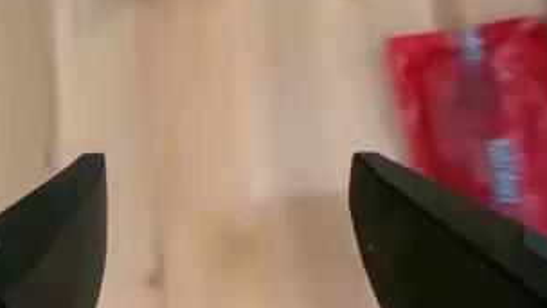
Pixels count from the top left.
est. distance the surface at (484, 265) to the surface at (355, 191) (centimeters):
3.8
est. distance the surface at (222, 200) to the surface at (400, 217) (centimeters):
17.7
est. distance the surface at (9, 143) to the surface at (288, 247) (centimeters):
14.3
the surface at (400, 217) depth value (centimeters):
9.2
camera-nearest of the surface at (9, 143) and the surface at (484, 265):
surface at (484, 265)
